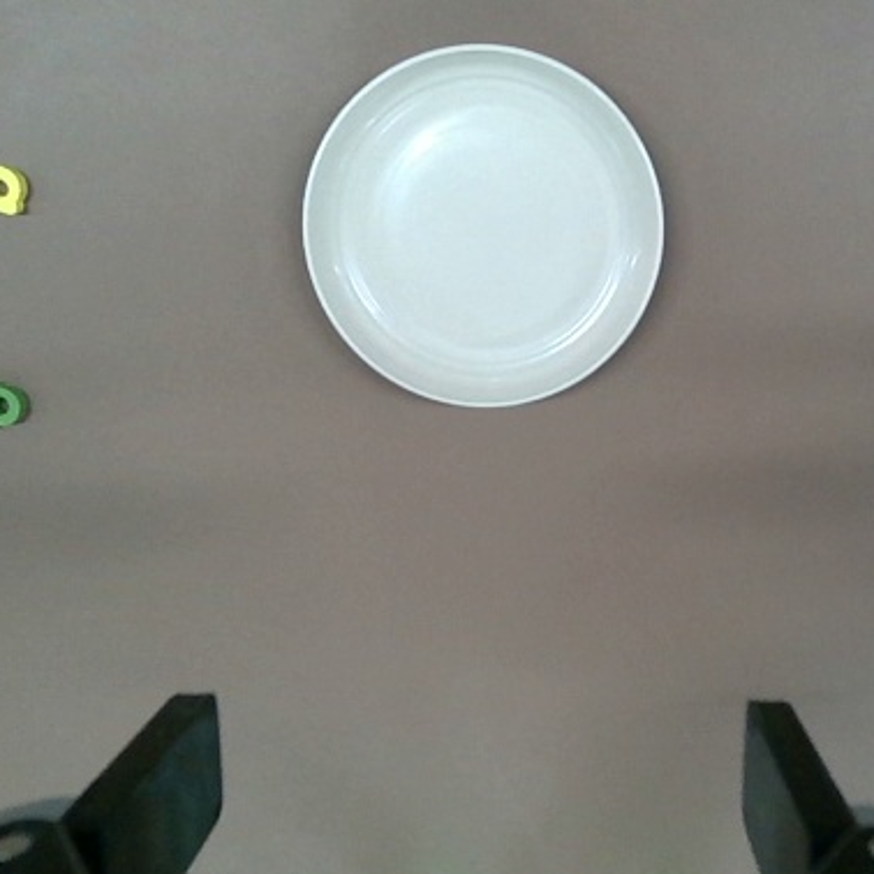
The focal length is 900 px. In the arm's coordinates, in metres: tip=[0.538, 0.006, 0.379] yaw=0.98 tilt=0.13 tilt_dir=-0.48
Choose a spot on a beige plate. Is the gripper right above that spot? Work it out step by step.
Beige plate: pixel (484, 225)
Going straight down, the gripper lands at: (515, 341)
Gap right in the picture: about -0.017 m
Gap up in the picture: about 0.068 m
Picture right, in the arm's axes = (cos(yaw), sin(yaw)) = (cos(0.98), sin(0.98)) = (0.557, 0.830)
Picture up, in the arm's axes = (-sin(yaw), cos(yaw)) = (-0.830, 0.557)
Move = gap right * picture right + gap up * picture up = -0.017 * (0.557, 0.830) + 0.068 * (-0.830, 0.557) = (-0.066, 0.024) m
New position = tip + move = (0.538, 0.006) + (-0.066, 0.024) = (0.472, 0.030) m
Length of the move = sqrt((-0.066)^2 + 0.024^2) = 0.070 m
Lined up (within 0.02 m)? 0.070 >= 0.02, so no
